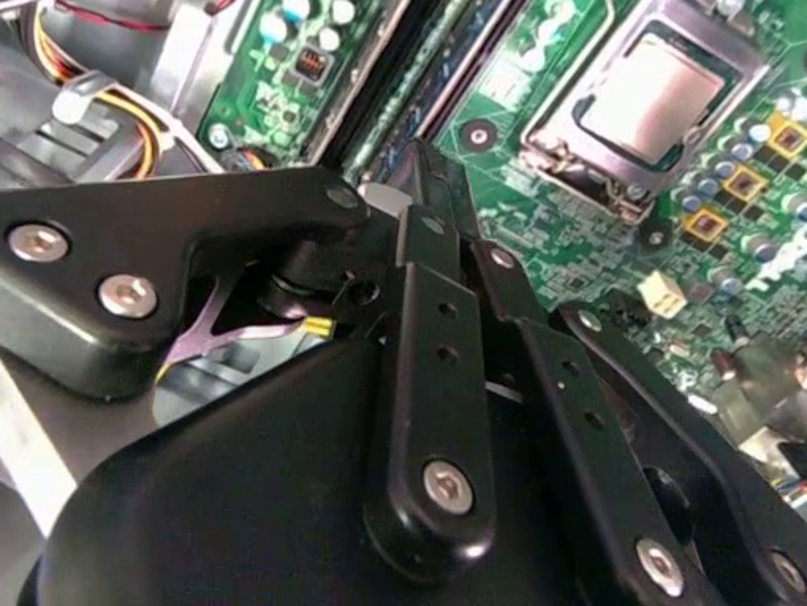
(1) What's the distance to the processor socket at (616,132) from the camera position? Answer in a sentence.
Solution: The z-distance from the camera to the processor socket at (616,132) is 7.7 inches.
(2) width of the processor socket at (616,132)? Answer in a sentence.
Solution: In reality, the processor socket at (616,132) is 2.6 inches wide.
